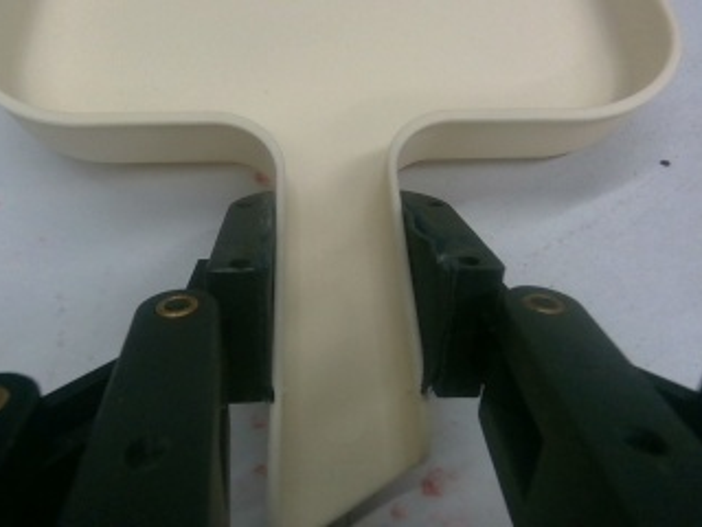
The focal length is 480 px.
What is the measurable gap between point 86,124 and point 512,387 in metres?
0.093

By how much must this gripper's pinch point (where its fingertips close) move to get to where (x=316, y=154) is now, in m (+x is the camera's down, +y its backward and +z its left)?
(-0.022, -0.007, 0.004)

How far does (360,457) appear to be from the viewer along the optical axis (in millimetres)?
91

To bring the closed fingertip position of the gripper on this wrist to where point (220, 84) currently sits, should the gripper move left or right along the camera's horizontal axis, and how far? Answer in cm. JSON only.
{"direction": "left", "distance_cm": 3.1}

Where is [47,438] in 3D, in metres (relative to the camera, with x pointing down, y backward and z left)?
(0.022, -0.057, 0.039)

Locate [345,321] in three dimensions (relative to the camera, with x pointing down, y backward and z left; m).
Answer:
(0.012, -0.100, 0.001)

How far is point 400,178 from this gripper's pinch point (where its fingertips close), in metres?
0.026

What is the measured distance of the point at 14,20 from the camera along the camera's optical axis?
0.117 meters

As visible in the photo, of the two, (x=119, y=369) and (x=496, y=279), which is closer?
(x=119, y=369)

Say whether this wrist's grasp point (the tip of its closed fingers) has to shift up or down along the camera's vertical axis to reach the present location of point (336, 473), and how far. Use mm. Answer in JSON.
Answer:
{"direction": "down", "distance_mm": 44}

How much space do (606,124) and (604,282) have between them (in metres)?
0.037

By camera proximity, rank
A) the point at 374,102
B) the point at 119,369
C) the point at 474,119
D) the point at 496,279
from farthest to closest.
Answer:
the point at 374,102 → the point at 474,119 → the point at 496,279 → the point at 119,369

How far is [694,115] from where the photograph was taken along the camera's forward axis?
0.139m

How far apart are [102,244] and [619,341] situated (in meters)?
0.130

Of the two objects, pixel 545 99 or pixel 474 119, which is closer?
pixel 474 119

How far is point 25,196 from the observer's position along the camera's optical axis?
124mm

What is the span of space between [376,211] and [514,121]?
0.034 m

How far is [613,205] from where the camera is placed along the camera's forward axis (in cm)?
12.8

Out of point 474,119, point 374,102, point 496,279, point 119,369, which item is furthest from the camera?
point 374,102

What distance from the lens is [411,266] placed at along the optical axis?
3.59 inches

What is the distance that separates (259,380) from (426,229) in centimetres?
4.0

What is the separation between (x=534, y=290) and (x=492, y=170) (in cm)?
5.8

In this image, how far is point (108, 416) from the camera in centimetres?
5.0

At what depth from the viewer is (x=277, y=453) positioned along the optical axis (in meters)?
0.086

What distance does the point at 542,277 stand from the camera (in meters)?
0.120

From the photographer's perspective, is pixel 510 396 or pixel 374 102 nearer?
pixel 510 396

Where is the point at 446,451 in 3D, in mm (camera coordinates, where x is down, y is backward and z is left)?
(39, -101, -20)
